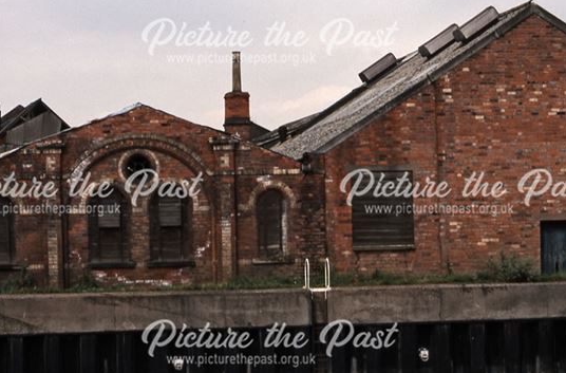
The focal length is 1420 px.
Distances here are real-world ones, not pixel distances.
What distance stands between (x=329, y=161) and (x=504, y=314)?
7403 millimetres

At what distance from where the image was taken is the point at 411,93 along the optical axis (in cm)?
3463

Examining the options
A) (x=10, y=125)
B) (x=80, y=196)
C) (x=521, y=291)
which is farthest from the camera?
(x=10, y=125)

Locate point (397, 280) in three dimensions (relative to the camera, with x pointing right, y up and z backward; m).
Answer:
(2.55, -2.09, -31.57)

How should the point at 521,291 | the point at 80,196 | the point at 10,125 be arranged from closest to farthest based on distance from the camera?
the point at 521,291
the point at 80,196
the point at 10,125

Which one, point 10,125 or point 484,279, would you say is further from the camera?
point 10,125

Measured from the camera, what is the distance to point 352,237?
1340 inches

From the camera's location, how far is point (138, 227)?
33784 millimetres

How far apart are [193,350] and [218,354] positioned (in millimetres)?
491

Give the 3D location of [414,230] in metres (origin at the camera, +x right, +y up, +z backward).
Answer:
(3.19, -1.08, -34.46)

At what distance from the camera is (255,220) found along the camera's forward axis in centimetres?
3406

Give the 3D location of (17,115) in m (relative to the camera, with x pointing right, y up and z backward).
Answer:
(-9.44, 2.52, -50.41)

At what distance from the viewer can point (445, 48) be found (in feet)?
135

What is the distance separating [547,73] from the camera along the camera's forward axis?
115ft

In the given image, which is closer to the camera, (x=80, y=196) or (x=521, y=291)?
(x=521, y=291)

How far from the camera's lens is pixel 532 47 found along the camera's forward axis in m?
35.0

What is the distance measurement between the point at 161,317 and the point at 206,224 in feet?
23.0

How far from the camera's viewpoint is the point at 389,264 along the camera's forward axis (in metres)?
34.3

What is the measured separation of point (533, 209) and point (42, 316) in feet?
44.8

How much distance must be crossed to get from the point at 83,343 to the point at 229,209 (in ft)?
25.1

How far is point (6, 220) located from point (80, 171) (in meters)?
2.10

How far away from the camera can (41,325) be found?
2702cm

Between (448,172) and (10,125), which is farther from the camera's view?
(10,125)
